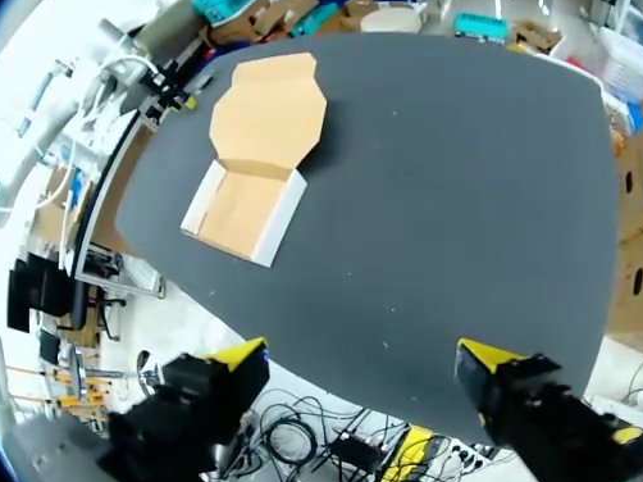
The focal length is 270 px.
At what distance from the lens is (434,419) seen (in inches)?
9.73

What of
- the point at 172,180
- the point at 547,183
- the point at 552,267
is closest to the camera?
the point at 552,267

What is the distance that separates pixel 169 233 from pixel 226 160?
0.713 feet

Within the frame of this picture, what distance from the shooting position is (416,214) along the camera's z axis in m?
0.330

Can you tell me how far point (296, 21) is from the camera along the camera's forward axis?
1491 mm

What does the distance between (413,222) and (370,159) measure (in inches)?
4.70

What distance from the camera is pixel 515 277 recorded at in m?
0.258

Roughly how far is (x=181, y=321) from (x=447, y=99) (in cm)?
171.3

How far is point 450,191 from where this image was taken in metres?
0.321

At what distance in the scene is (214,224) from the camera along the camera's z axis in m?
0.466

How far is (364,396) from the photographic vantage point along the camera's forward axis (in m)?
0.289

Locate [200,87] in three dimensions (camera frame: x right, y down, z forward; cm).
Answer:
(-41.3, -48.9, 71.0)

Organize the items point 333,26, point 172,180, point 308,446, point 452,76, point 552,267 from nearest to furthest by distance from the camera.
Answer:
point 552,267
point 452,76
point 172,180
point 308,446
point 333,26

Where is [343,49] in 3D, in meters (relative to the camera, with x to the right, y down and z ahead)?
(0.036, -0.444, 0.508)

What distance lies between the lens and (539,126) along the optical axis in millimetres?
289

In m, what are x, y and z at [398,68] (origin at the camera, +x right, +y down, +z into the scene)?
(0.138, -0.334, 0.425)

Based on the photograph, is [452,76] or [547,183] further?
[452,76]

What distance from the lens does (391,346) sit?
29.5 cm

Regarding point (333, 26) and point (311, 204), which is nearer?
point (311, 204)

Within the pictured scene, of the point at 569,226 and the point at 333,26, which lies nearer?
the point at 569,226

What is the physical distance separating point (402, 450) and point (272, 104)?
117.1 cm

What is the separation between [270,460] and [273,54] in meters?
1.467

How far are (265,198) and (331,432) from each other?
92.0 centimetres
